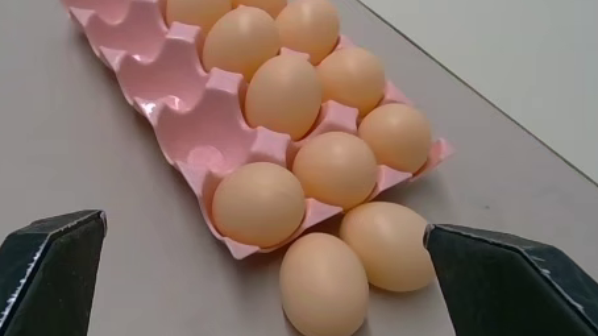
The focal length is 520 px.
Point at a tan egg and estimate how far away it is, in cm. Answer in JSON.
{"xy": [323, 276], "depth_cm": 21.2}
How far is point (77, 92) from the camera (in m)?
0.314
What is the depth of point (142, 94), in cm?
28.8
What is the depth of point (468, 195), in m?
0.284
